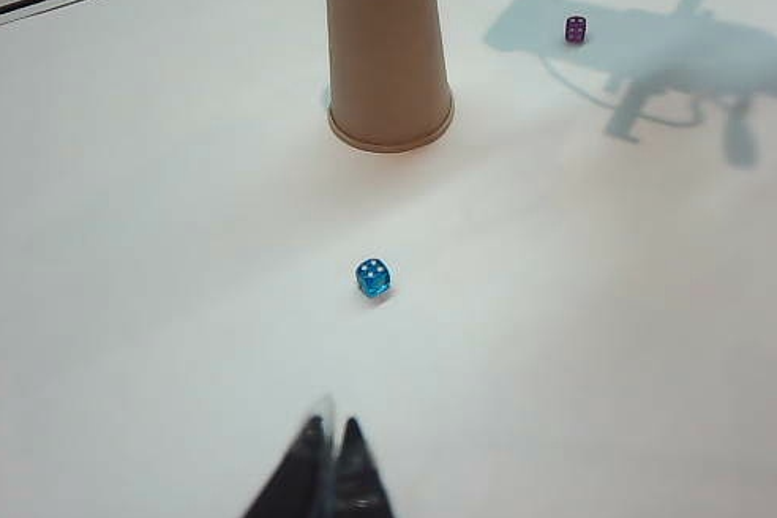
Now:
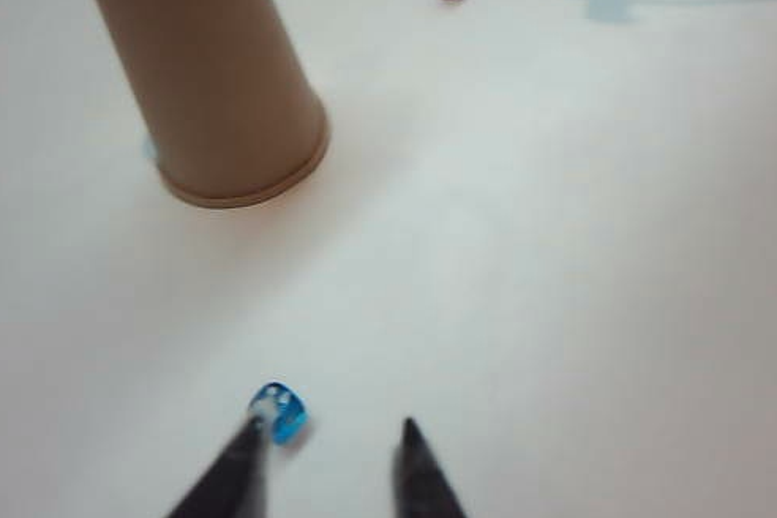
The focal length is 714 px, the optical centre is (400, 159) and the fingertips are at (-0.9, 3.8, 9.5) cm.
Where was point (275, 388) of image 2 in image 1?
[375, 262]
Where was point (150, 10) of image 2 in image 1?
[358, 8]
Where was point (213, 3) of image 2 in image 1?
[400, 11]
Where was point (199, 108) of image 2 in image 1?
[371, 78]
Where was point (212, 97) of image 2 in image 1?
[381, 73]
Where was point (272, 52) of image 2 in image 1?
[428, 54]
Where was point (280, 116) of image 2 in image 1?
[422, 96]
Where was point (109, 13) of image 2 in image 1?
[332, 3]
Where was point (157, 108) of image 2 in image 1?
[341, 73]
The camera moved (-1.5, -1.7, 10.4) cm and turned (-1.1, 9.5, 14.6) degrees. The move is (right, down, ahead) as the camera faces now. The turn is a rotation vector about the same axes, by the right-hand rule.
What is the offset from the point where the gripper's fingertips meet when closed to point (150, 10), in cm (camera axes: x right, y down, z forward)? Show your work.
Same point in image 1: (358, 8)
Lens distortion: small
Corrected for the turn = (358, 8) rotated by (1.1, -9.5, -14.6) degrees = (198, 21)
Parallax in x = 198 - 150 = 48 px
Pixels from centre = 198 - 400 = -202 px
Depth = (focal length × move right - pixels from centre × move ahead) / parallax = (714 × (-1.5) - (-202) × 10.4) / 48 = (-1071 - (-2100.8)) / 48 = 1029.8 / 48 = 21.5 cm
Right of the camera = (x - centre x) × depth / focal length = (150 - 400) × 21.5 / 714 = -7.5 cm
Down from the camera = (y - centre y) × depth / focal length = (10 - 159) × 21.5 / 714 = -4.5 cm
From the fingertips = (right, down, depth) - fingertips = (-7.5, -4.5, 21.5) - (-0.9, 3.8, 9.5) = (-6.6, -8.3, 12.0) cm
Between the fingers? no
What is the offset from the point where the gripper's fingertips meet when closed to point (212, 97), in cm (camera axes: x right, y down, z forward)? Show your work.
Same point in image 1: (381, 73)
Lens distortion: small
Corrected for the turn = (381, 73) rotated by (1.1, -9.5, -14.6) degrees = (238, 80)
Parallax in x = 238 - 212 = 26 px
Pixels from centre = 238 - 400 = -162 px
Depth = (focal length × move right - pixels from centre × move ahead) / parallax = (714 × (-1.5) - (-162) × 10.4) / 26 = (-1071 - (-1684.8)) / 26 = 613.8 / 26 = 23.6 cm
Right of the camera = (x - centre x) × depth / focal length = (212 - 400) × 23.6 / 714 = -6.2 cm
Down from the camera = (y - centre y) × depth / focal length = (97 - 159) × 23.6 / 714 = -2.0 cm
From the fingertips = (right, down, depth) - fingertips = (-6.2, -2.0, 23.6) - (-0.9, 3.8, 9.5) = (-5.3, -5.8, 14.1) cm
Between the fingers? no
